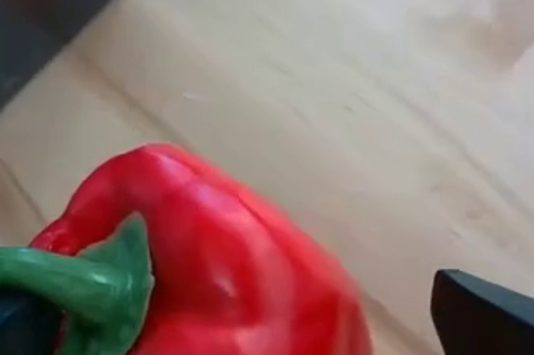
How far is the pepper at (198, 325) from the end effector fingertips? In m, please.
0.024 metres
